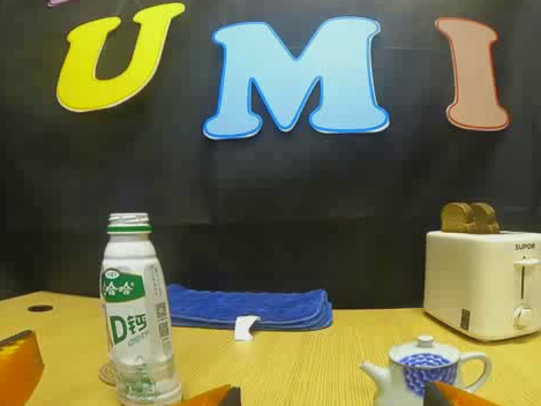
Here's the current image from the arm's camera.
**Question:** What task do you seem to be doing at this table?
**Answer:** Unclear; perhaps tabletop object manipulation

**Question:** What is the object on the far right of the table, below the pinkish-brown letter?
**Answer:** A white toaster with bread

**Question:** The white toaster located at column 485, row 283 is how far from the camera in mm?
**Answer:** Maybe 407 millimetres.

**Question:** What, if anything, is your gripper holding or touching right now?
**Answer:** The gripper doesn't appear to be holding anything.

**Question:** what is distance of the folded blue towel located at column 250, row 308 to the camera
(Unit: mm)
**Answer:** I'd estimate 587 millimetres.

